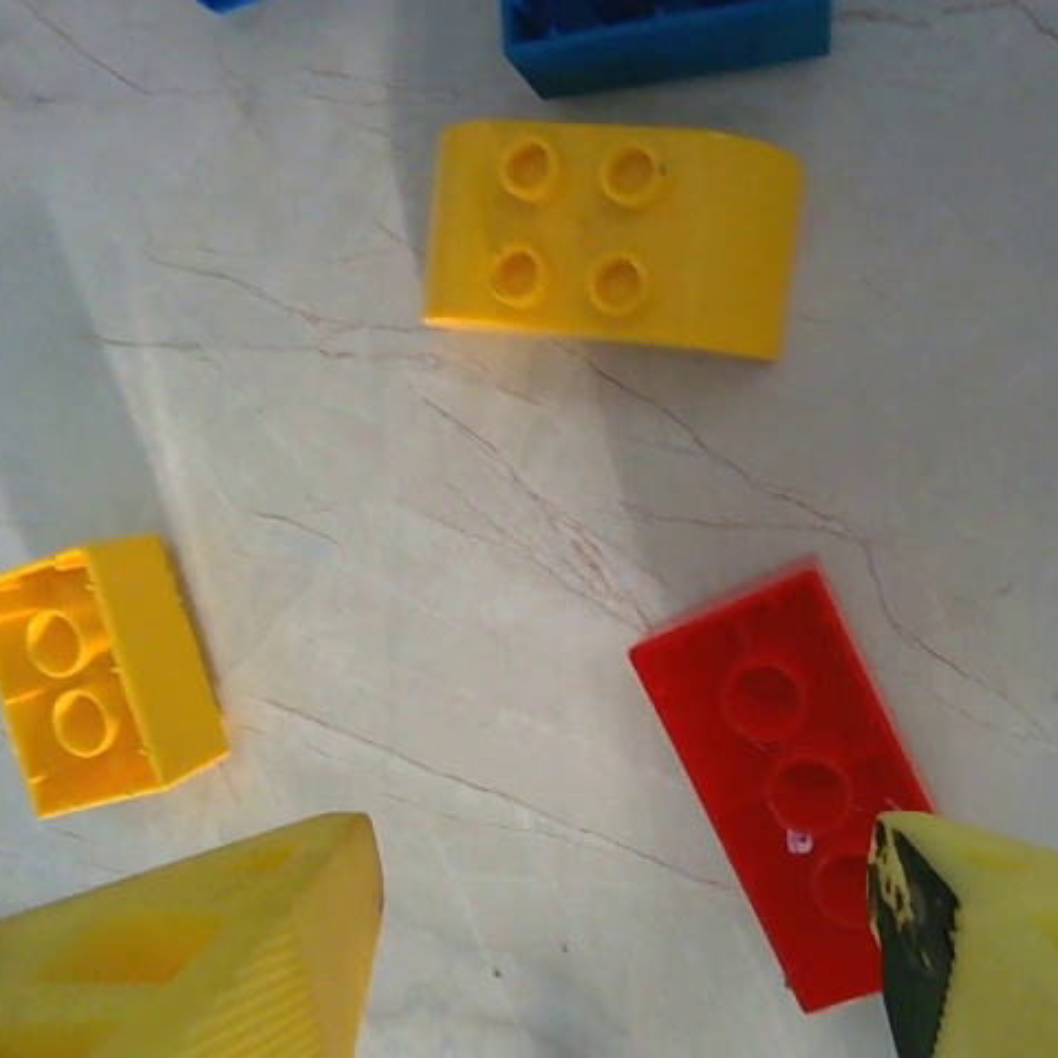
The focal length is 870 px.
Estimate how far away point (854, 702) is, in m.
0.128
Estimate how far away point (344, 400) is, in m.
0.166
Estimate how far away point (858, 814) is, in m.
0.130
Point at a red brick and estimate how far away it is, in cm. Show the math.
Pixel: (787, 774)
Opposite edges: (717, 836), (902, 747)
Span in the image = √((902 − 717)² + (836 − 747)²) = 205 px
Real span ≈ 3.2 cm
Depth = focal length × real span ÷ span in the image = 870 × 3.2 ÷ 205 = 13.6 cm
